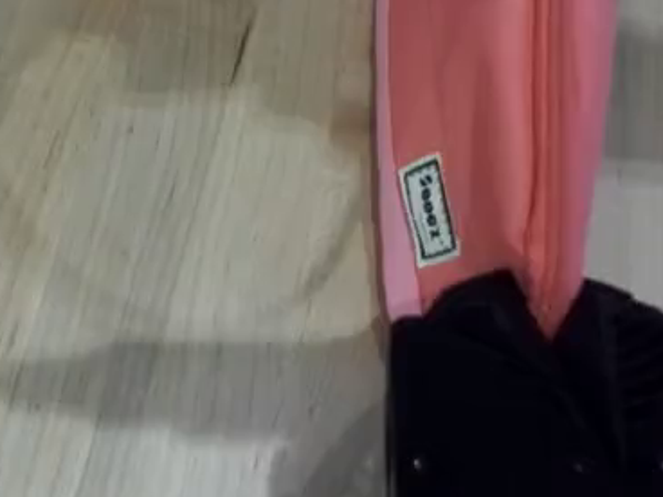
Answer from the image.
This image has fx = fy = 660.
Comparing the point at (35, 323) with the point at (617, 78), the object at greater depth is the point at (617, 78).
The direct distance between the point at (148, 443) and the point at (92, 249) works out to 7.6 centimeters.
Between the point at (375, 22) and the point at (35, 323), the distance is 18.2 centimeters.
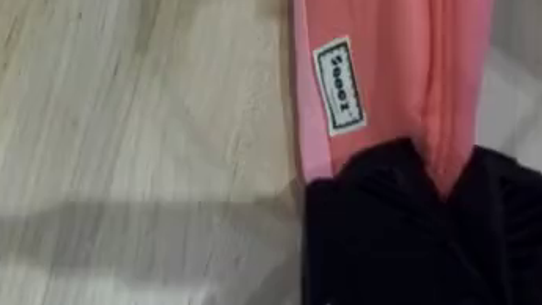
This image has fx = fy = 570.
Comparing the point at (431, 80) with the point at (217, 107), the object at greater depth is the point at (217, 107).
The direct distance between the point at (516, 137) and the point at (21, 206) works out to 22.9 centimeters.
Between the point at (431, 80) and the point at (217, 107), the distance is 11.4 centimeters.
